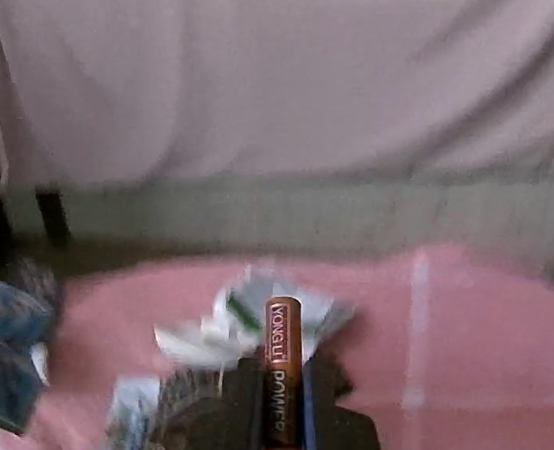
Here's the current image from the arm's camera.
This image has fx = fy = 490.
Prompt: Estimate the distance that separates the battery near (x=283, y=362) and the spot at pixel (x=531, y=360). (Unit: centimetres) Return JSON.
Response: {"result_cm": 17}

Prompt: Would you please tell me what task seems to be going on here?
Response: The gripper seems to be picking up or moving a battery.

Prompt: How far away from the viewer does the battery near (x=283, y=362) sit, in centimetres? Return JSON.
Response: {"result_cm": 12}

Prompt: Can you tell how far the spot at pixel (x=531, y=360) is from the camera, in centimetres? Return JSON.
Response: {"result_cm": 22}

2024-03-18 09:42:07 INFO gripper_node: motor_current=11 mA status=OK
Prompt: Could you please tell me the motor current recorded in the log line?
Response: The recorded motor current is 11 mA.

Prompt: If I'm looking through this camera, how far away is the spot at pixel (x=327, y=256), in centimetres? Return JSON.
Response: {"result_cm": 126}

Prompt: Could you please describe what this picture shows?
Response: A dark gripper holds a brown and orange cylindrical battery above a pink cloth surface with some crumpled white and green material on it, and a pale draped fabric hangs in the background.

